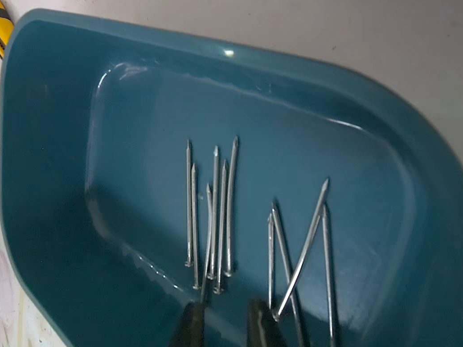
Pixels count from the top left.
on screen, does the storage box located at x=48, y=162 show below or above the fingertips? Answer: The storage box located at x=48, y=162 appears above the fingertips in the image.
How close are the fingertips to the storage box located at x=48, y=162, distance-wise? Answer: The storage box lies roughly 182 mm from the fingertips.
